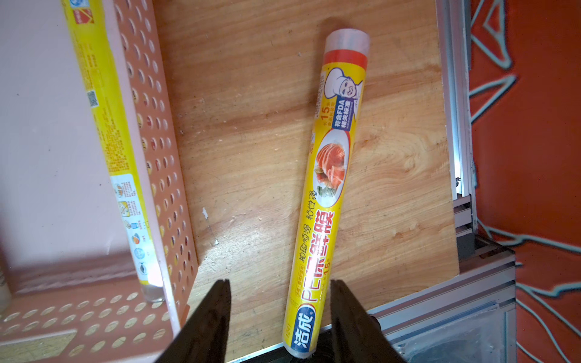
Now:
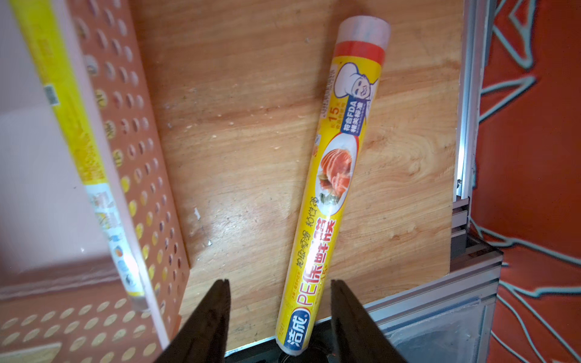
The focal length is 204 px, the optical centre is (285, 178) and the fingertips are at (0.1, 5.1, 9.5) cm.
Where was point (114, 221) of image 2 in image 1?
[135, 209]
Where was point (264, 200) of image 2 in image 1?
[267, 199]
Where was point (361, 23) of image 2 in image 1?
[343, 34]
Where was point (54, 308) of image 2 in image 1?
[71, 300]
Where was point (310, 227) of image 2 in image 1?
[310, 220]
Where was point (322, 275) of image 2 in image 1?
[325, 269]
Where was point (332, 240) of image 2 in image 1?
[332, 232]
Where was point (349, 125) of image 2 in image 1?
[340, 122]
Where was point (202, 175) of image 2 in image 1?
[209, 176]
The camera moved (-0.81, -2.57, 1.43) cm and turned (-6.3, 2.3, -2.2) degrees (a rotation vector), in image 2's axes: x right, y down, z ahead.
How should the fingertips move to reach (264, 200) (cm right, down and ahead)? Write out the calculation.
Same point in image 1: (267, 199)
Lens distortion: small
Without the rotation = (267, 199) rotated by (6.3, -2.3, 2.2) degrees = (258, 176)
Parallax in y = 176 - 200 = -24 px
Pixels from centre = 176 - 178 = -2 px
Depth = (focal length * move down - pixels from centre * move ahead) / parallax = (204 * (-2.57) - (-2) * 1.43) / (-24) = (-524.28 - (-2.86)) / (-24) = -521.42 / (-24) = 21.7 cm
Right of the camera = (x - centre x) * depth / focal length = (264 - 285) * 21.7 / 204 = -2.2 cm
Down from the camera = (y - centre y) * depth / focal length = (200 - 178) * 21.7 / 204 = 2.3 cm
Offset = (right, down, depth) - fingertips = (-2.2, 2.3, 21.7) - (0.1, 5.1, 9.5) = (-2.3, -2.8, 12.2) cm
Would the fingertips close on that exact spot? no
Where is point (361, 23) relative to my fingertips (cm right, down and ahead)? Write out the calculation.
Same point in image 1: (343, 34)
Lens distortion: small, but non-square pixels can throw off triangulation
Depth ~ 15.1 cm
Right of the camera ~ 5.7 cm
Down from the camera ~ -10.8 cm
Offset = (right, down, depth) - fingertips = (5.7, -10.8, 15.1) - (0.1, 5.1, 9.5) = (5.6, -15.9, 5.6) cm
Would the fingertips close on that exact spot? no
